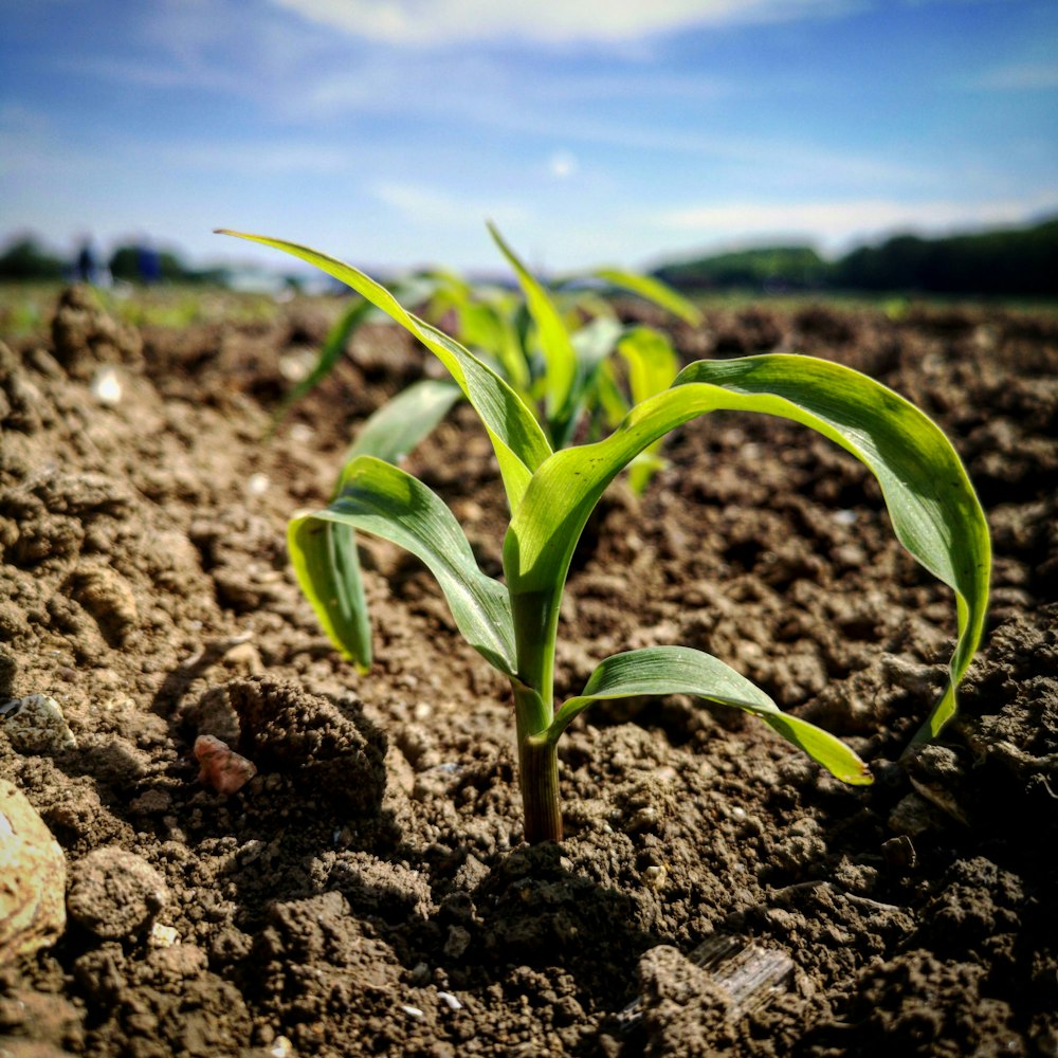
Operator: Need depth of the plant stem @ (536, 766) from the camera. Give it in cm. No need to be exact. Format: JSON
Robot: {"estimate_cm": 22}
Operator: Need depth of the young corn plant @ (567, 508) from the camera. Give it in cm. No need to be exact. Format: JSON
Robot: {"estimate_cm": 20}
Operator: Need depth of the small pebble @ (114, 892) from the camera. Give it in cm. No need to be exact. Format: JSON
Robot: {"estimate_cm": 19}
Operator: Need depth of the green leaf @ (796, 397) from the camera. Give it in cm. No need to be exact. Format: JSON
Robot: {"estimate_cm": 19}
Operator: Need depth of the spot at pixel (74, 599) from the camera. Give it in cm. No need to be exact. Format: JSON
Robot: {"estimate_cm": 26}
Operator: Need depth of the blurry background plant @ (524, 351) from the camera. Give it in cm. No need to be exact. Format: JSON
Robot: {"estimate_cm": 42}
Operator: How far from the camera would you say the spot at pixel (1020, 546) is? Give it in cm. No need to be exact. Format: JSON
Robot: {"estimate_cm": 30}
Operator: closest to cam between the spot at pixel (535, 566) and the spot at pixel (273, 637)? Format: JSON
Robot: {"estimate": "spot at pixel (535, 566)"}
